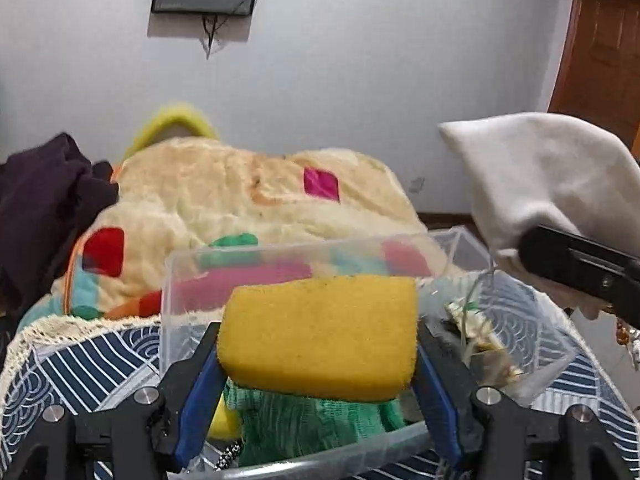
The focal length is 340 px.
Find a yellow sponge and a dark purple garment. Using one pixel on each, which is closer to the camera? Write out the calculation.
Yellow sponge: pixel (329, 338), depth ≈ 10.0 cm
Dark purple garment: pixel (28, 208), depth ≈ 40.5 cm
Compare the depths: 10.0 < 40.5
Closer: yellow sponge
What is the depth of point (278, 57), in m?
1.260
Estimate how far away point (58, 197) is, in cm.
43.6
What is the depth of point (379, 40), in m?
1.338
